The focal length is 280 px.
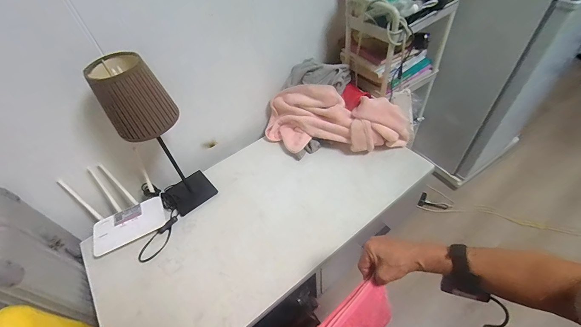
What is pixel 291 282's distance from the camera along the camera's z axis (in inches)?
28.55

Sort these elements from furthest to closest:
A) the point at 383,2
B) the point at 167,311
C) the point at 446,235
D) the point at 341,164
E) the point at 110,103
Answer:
the point at 446,235, the point at 341,164, the point at 383,2, the point at 167,311, the point at 110,103

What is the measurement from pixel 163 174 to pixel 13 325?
0.52 m

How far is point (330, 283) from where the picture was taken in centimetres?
101.7

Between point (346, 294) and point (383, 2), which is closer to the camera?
point (383, 2)

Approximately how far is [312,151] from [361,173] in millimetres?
189

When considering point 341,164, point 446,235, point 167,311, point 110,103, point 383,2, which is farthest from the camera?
point 446,235

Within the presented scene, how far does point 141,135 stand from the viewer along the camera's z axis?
0.62m

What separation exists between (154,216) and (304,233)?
45.7 cm

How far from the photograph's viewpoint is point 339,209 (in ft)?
2.71

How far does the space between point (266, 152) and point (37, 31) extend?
694 millimetres

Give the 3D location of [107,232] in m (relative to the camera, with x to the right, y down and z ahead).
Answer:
(-0.533, 0.202, 0.805)

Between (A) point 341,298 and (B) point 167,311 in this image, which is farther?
(A) point 341,298

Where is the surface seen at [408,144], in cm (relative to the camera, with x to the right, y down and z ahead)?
(43.4, -6.8, 100.9)

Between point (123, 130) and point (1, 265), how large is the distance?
33.7 cm

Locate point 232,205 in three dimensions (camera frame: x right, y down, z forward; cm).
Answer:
(-18.3, 13.0, 86.8)

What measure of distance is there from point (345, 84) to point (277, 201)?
1.561ft

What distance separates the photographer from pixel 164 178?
0.96 m

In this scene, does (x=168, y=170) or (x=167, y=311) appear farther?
(x=168, y=170)

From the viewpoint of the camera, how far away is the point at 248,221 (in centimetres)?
82.6

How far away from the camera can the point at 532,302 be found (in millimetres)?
382

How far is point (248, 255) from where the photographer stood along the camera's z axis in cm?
76.7

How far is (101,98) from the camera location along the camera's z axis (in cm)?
56.9
